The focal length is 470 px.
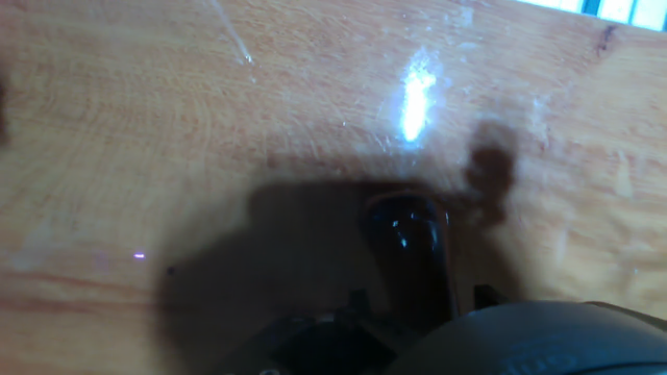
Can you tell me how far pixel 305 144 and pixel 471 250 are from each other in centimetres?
10.5

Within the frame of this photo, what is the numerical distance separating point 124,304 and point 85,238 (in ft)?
0.137

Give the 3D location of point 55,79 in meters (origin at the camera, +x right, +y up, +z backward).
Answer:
(-0.150, 0.058, -0.250)

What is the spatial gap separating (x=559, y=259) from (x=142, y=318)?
0.745ft

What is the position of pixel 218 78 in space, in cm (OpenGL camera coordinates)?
(-6.4, 5.8, -24.8)

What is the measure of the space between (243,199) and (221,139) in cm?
3.4

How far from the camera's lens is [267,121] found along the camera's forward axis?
250mm

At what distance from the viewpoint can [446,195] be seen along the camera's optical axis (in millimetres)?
251

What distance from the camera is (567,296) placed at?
0.253 m

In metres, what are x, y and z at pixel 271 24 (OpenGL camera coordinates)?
(-0.036, 0.086, -0.246)

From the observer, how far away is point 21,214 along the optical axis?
0.256 meters

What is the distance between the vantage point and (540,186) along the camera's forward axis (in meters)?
0.249

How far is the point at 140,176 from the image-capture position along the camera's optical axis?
253mm

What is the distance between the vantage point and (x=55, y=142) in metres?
0.252

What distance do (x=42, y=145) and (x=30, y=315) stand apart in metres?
0.094

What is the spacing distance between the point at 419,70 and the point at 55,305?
0.234 meters

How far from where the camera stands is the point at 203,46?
24.7 cm

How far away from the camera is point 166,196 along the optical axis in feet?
0.832
